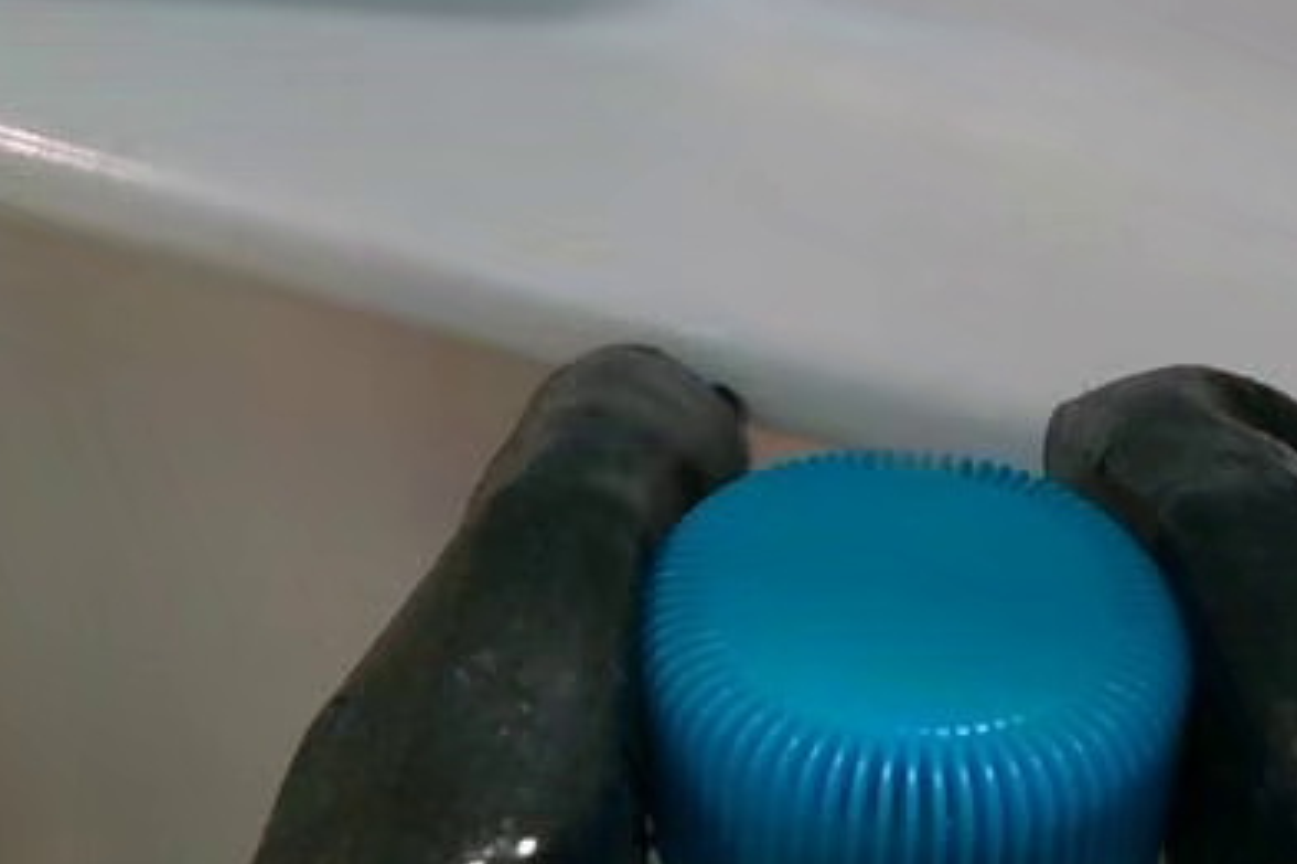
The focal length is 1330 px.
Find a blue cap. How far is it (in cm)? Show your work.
Location: (914, 663)
Edges: (647, 708), (1174, 763)
Span in the image = sqrt((1174 - 647)**2 + (763 - 708)**2) = 530 px
Actual span ~ 2.6 cm
Depth = focal length * actual span / span in the image = 1330 * 2.6 / 530 = 6.5 cm
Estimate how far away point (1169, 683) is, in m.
0.067
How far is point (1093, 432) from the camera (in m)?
0.090
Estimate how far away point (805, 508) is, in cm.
7.7
